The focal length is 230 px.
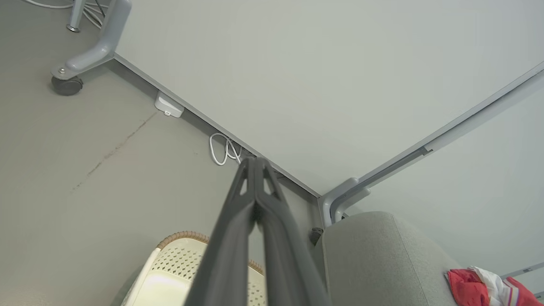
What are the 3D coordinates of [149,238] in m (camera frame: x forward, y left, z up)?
(0.500, 0.273, -0.192)

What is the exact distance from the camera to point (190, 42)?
0.63m

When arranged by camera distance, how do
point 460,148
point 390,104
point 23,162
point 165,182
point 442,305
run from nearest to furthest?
point 23,162 → point 442,305 → point 165,182 → point 390,104 → point 460,148

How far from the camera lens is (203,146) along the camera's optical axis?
0.79 metres

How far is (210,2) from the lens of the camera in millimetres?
570

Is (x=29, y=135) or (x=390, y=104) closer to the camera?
(x=29, y=135)

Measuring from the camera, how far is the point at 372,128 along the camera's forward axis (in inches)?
30.40

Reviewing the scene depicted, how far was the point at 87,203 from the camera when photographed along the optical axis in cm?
45.3

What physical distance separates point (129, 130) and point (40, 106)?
0.20 metres

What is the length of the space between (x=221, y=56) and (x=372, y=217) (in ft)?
2.09

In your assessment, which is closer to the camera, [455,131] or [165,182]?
[165,182]

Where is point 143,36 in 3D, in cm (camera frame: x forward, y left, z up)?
(62.7, 36.9, 33.5)

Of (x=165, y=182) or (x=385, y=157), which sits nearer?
(x=165, y=182)

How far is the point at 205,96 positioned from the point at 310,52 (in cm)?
35.1

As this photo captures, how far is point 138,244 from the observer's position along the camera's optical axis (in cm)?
47.7

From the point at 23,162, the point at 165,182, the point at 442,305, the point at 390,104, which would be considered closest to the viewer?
the point at 23,162

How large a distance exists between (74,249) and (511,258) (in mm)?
1732

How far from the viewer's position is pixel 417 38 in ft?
1.96

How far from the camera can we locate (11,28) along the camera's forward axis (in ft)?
1.79

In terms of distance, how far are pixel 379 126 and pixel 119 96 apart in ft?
2.71

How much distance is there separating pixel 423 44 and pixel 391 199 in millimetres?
604

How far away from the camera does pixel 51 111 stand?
505 mm

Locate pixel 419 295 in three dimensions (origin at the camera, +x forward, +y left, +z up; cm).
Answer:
(47.5, -30.2, -29.2)
